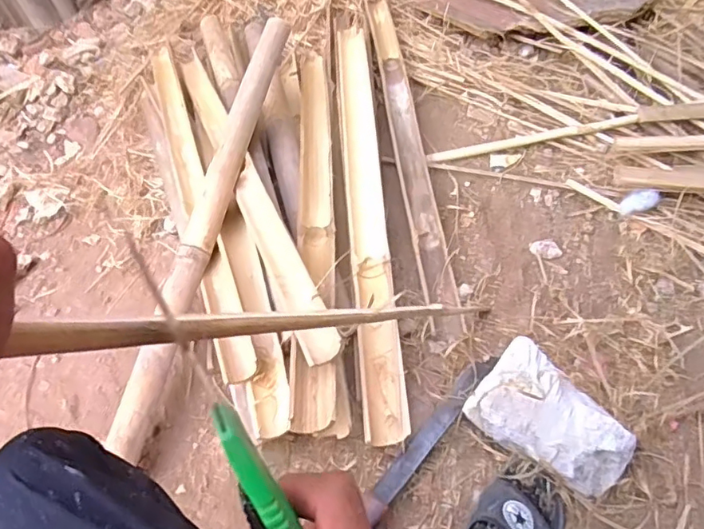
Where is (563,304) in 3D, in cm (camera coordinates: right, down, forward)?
(34.7, 6.6, 89.3)

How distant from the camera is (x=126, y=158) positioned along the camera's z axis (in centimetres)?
119.6

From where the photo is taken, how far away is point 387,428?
2.451ft

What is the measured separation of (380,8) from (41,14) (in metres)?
0.97

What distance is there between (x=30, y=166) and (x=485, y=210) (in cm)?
103.4

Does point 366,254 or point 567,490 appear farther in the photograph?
point 366,254

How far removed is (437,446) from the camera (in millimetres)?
767

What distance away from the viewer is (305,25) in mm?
1418

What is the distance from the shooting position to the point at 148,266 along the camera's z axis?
1.05m

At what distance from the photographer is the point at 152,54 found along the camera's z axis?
1360mm

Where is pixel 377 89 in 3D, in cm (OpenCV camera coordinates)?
(5.8, -39.9, 124.2)

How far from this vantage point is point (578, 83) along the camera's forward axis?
1232mm

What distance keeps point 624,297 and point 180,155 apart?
0.85 meters

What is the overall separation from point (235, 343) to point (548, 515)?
47.6 cm

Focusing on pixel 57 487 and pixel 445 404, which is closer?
pixel 57 487

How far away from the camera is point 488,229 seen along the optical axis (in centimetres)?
102.5

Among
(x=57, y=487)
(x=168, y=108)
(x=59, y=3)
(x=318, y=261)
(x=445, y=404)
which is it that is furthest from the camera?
(x=59, y=3)

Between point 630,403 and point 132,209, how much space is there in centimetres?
98.2

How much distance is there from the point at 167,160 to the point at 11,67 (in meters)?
0.70

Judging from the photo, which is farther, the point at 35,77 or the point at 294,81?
the point at 35,77

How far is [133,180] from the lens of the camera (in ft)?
3.84

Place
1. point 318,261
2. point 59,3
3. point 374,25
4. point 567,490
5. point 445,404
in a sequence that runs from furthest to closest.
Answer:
point 59,3 → point 374,25 → point 318,261 → point 445,404 → point 567,490

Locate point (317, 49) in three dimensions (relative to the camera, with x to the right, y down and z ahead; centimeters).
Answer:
(-8.7, -54.0, 136.1)
